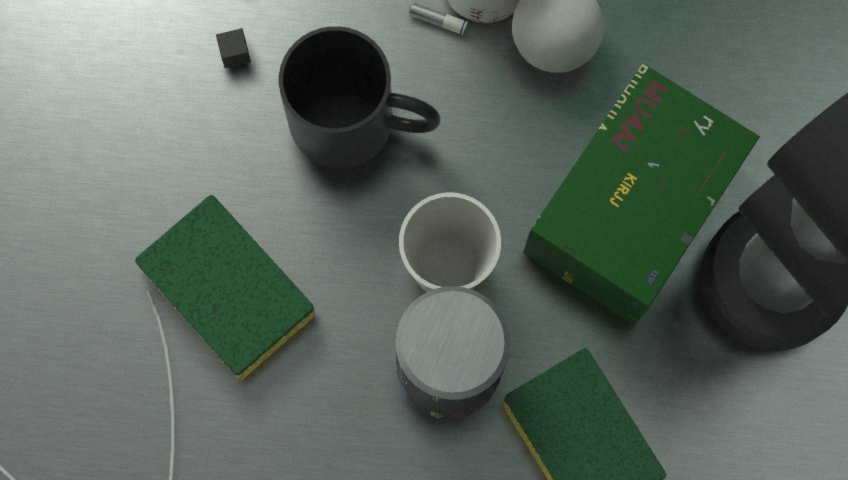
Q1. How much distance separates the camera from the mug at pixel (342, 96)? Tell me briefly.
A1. Maybe 1135 mm.

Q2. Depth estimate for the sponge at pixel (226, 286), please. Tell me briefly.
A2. 1078 mm from the camera.

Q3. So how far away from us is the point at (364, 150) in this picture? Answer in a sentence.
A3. It's about 1101 mm away.

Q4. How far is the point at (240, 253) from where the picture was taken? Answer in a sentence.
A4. The camera is 1084 mm from the point at (240, 253).

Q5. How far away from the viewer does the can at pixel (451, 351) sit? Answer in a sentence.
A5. It's roughly 984 mm from the lens.

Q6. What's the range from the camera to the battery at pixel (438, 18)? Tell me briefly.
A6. 1144 mm or so.

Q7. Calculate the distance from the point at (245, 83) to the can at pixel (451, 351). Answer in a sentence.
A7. It's about 287 mm.

